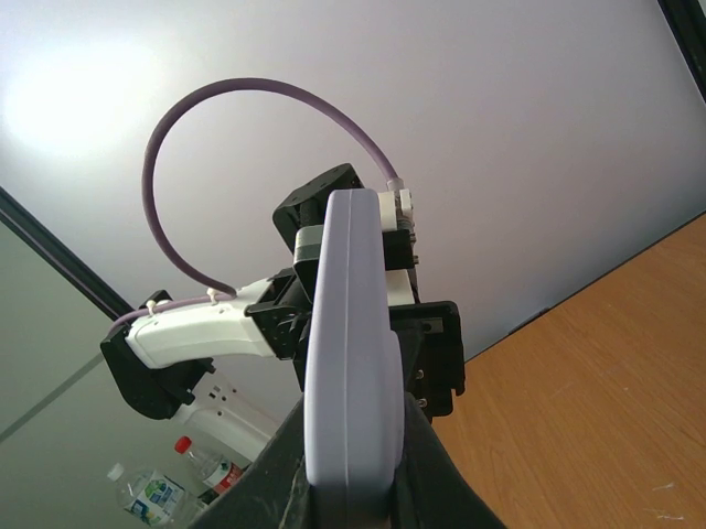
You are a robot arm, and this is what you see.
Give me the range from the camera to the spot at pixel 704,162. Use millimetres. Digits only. 725
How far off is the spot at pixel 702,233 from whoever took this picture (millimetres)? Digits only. 648
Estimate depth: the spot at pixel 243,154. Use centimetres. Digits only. 70.6
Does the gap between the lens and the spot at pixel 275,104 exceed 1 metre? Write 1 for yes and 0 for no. 0
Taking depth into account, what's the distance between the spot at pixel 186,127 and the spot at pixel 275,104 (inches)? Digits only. 5.8
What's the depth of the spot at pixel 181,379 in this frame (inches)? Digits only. 19.4
